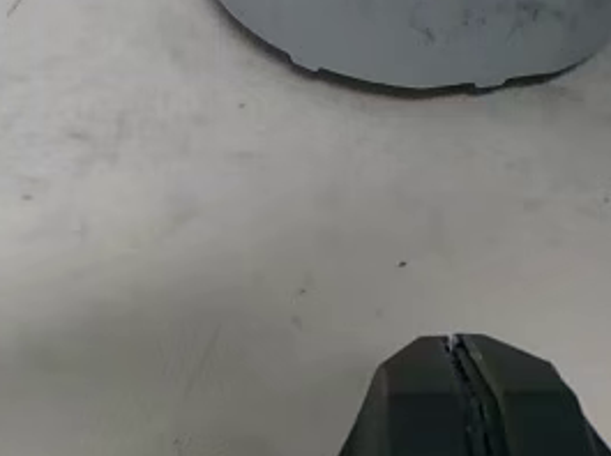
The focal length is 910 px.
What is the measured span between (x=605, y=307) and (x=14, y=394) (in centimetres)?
9.0

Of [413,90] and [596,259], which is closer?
[596,259]

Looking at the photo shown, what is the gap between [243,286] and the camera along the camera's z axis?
0.144 metres

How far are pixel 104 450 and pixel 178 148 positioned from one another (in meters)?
0.058

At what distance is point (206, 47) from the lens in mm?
179

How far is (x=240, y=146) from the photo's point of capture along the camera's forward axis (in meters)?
0.163

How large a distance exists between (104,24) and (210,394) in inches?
3.36

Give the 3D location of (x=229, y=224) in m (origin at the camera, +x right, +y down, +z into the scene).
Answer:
(-0.012, 0.000, 0.152)

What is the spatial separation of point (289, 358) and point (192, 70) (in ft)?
0.214

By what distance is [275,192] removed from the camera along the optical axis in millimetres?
156

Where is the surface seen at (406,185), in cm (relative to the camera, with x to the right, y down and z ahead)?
(1.8, -0.7, 15.8)

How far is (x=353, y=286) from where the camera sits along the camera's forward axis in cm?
14.4

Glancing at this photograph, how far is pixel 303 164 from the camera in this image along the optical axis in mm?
160

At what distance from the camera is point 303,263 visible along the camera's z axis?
14.7cm

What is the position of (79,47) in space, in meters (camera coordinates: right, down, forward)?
(-0.042, -0.034, 0.178)

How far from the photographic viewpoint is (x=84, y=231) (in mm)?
151

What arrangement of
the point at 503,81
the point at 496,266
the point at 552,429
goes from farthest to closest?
the point at 503,81 → the point at 496,266 → the point at 552,429

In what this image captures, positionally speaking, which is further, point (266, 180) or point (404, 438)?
point (266, 180)

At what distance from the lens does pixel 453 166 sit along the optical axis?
16.1 centimetres

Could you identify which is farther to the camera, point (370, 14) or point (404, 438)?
point (370, 14)

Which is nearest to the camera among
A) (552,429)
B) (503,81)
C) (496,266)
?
(552,429)

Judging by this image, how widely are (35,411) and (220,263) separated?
0.036m
